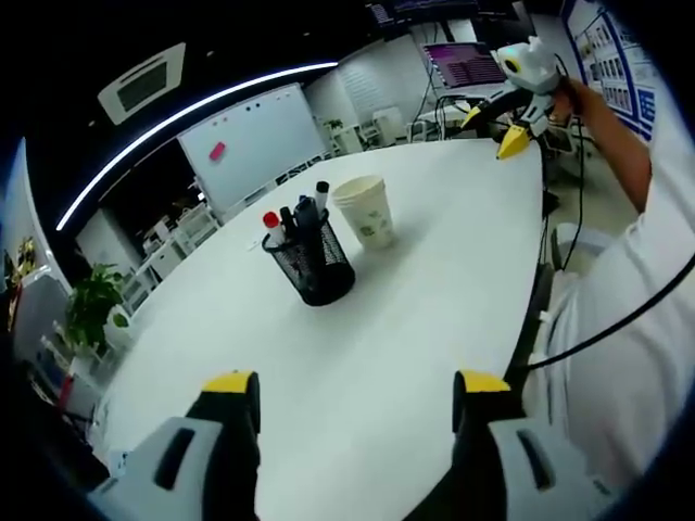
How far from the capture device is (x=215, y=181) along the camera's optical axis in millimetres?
1088

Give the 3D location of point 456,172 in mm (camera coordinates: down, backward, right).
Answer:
(-212, -459, 229)

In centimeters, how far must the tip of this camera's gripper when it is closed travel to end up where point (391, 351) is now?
9.1

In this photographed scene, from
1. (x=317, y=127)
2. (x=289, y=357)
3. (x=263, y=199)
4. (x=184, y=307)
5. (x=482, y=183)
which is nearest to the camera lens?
(x=289, y=357)

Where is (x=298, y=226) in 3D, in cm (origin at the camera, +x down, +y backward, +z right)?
(-3.9, -22.6, -5.9)

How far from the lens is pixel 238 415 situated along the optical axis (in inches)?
2.54

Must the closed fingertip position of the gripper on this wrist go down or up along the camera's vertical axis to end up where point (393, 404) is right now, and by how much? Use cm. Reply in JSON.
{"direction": "down", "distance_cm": 6.3}

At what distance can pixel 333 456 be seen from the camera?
5.40 inches

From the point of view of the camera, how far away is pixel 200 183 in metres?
1.031

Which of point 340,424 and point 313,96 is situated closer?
point 340,424

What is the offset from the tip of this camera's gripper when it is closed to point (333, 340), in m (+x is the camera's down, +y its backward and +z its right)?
(0.032, -0.115, -0.022)

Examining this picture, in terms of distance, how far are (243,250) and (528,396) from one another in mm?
666

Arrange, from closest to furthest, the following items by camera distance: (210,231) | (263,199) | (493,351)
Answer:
(493,351) → (263,199) → (210,231)

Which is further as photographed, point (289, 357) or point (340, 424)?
point (289, 357)

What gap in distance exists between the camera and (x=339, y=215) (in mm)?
496

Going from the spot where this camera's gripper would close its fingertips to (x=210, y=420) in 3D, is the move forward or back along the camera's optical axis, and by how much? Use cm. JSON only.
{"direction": "back", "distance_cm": 6.9}

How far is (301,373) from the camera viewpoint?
0.217 m

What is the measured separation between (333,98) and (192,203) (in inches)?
175.26

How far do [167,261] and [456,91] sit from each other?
328.0 centimetres

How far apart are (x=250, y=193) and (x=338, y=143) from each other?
10.737 ft

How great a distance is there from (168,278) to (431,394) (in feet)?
3.805

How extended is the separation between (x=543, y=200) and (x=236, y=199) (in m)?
1.410

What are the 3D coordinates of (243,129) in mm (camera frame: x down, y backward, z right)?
(-823, -1100, -688)

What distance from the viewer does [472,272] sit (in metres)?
0.233

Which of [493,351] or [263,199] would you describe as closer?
[493,351]

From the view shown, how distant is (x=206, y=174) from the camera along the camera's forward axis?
104.0 centimetres

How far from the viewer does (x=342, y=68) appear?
4.172m
